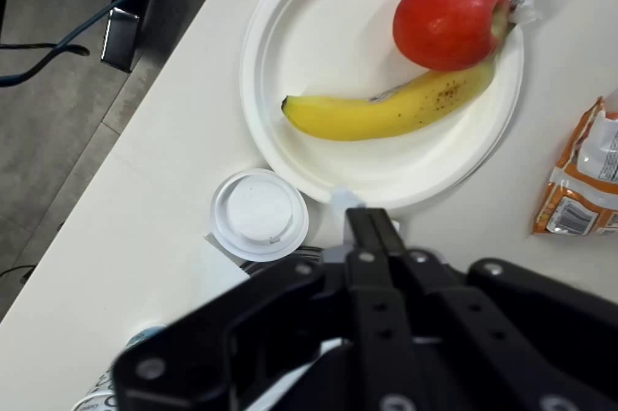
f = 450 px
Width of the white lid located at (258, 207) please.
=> about 94 mm
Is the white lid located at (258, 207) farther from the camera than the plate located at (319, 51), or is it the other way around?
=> the white lid
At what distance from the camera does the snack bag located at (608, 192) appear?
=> about 356 mm
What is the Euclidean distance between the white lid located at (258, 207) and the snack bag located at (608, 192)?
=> about 290 mm
